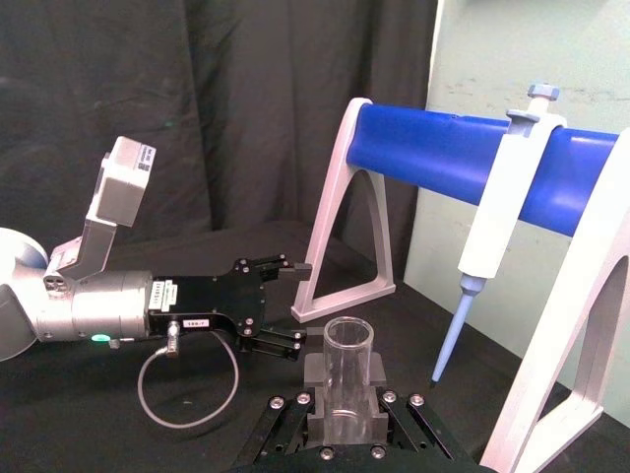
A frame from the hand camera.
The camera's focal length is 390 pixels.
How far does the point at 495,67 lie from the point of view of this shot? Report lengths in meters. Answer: 0.726 m.
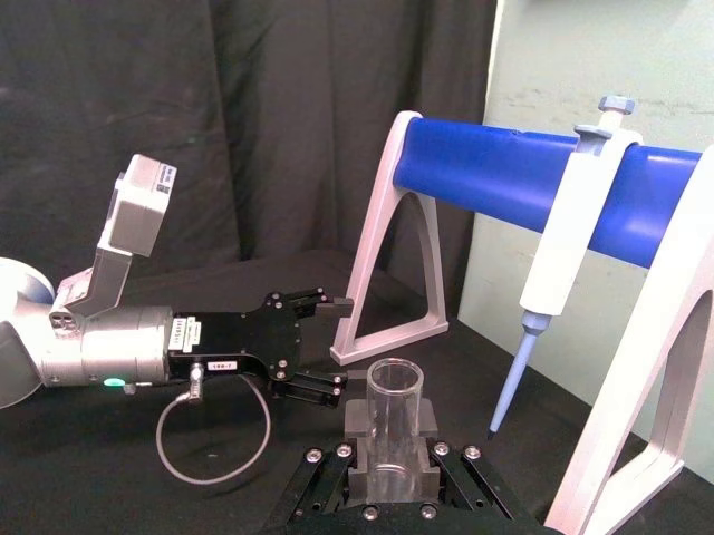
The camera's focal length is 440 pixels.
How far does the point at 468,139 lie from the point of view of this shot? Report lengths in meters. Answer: 0.378 m.
